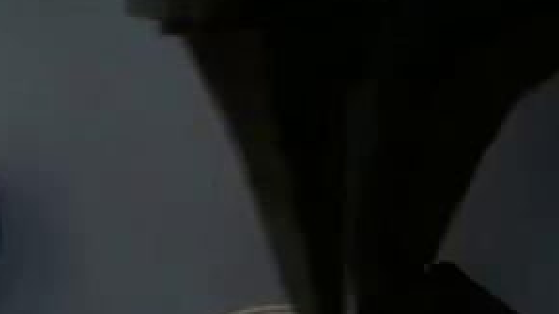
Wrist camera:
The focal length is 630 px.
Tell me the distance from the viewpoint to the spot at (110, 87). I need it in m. That's 0.266 m.
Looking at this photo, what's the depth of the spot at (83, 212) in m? It's 0.248 m away.
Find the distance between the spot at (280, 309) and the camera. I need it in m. I'd say 0.190 m.
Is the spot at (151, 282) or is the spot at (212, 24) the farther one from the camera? I'd go with the spot at (151, 282).
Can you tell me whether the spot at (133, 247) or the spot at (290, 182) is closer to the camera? The spot at (290, 182) is closest.
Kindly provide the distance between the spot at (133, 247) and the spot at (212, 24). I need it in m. Roughly 0.150 m in a straight line.
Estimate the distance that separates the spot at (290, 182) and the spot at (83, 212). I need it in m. Looks like 0.159 m.
